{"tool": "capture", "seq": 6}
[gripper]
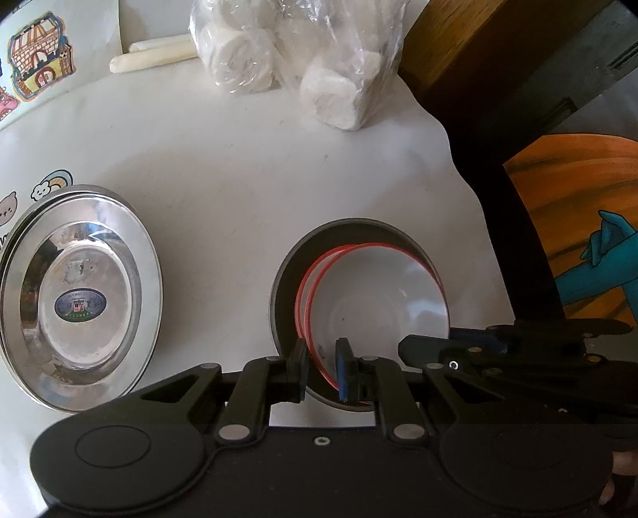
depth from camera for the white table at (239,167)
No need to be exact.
roughly 23 cm
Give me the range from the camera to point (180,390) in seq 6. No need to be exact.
roughly 8 cm
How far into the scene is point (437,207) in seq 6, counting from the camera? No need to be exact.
roughly 28 cm
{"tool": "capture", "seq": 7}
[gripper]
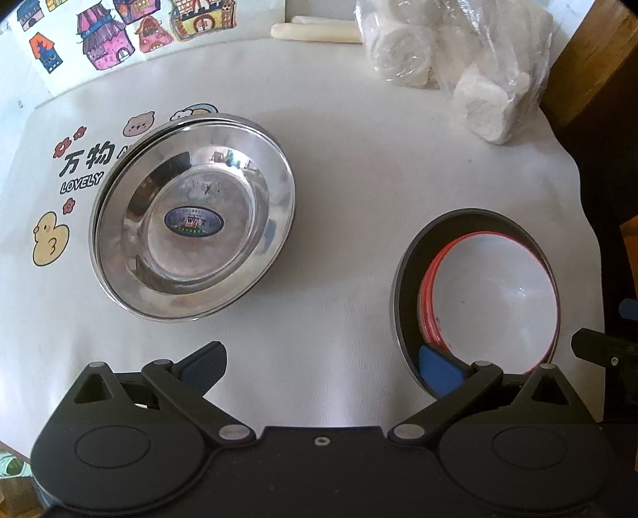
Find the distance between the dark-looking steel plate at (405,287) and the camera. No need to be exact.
roughly 15 cm
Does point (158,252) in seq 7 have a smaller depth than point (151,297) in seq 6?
nope
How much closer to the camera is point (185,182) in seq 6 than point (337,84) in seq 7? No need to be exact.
4 cm
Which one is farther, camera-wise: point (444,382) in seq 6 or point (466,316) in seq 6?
point (466,316) in seq 6
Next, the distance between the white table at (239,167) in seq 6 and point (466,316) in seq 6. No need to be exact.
roughly 25 cm
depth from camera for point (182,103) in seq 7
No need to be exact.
roughly 24 cm
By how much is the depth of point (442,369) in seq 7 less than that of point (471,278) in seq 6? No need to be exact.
17 cm
